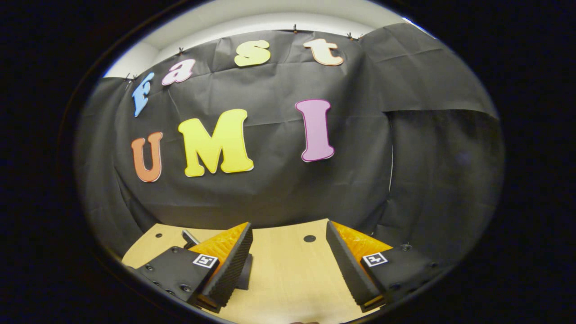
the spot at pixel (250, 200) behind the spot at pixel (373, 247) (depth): 59.7 cm
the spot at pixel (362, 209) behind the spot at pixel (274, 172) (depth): 12.5 cm
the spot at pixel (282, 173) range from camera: 67.0 cm
